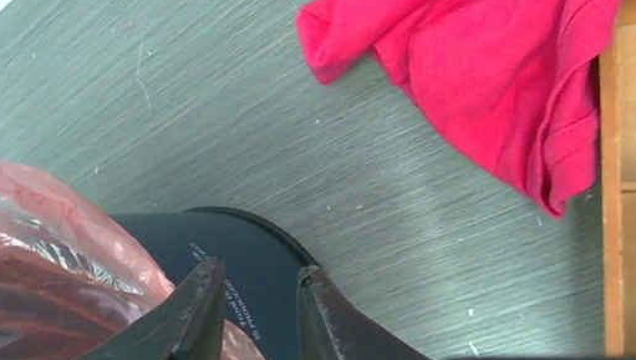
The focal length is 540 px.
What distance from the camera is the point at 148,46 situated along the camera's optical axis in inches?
17.18

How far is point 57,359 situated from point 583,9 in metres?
0.243

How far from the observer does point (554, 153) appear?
253 mm

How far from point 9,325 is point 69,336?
0.69 inches

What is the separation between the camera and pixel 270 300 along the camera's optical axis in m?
0.297

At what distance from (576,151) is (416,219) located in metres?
0.106

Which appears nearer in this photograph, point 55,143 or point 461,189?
point 461,189

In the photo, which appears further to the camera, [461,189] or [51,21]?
[51,21]

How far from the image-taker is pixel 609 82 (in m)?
0.247

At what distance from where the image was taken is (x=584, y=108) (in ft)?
0.808

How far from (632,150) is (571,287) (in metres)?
0.075

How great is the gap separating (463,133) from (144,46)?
0.272 metres

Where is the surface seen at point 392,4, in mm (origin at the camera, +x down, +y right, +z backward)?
(-96, 40, -307)

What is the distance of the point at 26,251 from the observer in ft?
0.532

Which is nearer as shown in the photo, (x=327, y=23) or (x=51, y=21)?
(x=327, y=23)

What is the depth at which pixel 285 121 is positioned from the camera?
375 mm

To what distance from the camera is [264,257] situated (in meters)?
0.329

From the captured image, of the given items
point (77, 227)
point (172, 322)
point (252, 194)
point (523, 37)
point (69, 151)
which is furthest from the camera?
point (69, 151)

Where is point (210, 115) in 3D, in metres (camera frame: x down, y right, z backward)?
(-0.048, -0.082, -0.404)

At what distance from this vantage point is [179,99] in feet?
1.374

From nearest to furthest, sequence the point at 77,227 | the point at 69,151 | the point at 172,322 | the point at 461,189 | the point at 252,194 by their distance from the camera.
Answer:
1. the point at 172,322
2. the point at 77,227
3. the point at 461,189
4. the point at 252,194
5. the point at 69,151

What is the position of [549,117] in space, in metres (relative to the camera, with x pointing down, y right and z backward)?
(-0.028, 0.103, -0.254)

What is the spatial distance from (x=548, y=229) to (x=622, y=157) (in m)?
0.050
